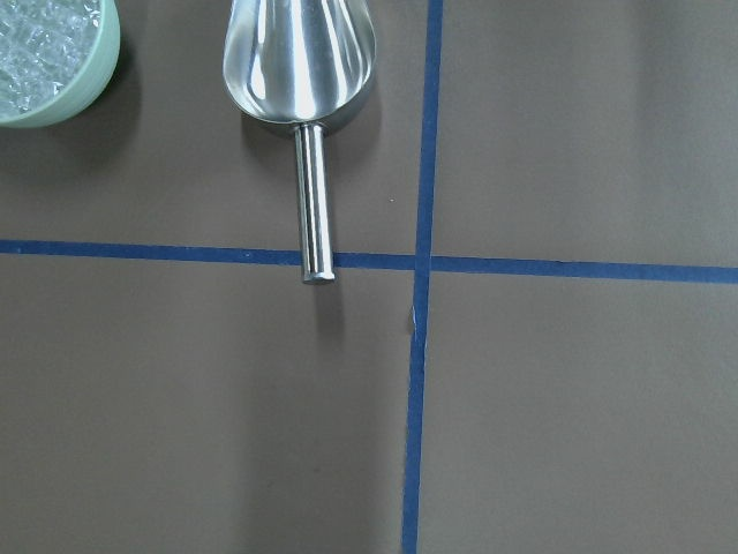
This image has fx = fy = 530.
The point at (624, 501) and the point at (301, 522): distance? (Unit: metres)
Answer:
About 0.205 meters
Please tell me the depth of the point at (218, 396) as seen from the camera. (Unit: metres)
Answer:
About 0.360 meters
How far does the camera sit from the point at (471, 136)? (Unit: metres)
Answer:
About 0.357 meters
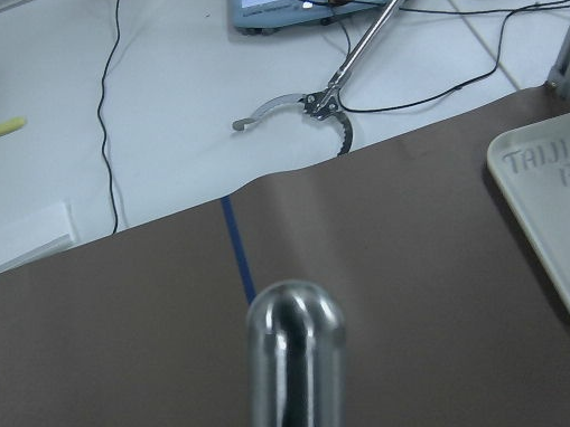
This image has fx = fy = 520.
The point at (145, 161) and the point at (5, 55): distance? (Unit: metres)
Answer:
About 0.429 meters
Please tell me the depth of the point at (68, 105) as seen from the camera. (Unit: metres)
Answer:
About 0.850 meters
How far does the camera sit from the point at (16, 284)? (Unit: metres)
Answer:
About 0.544 meters
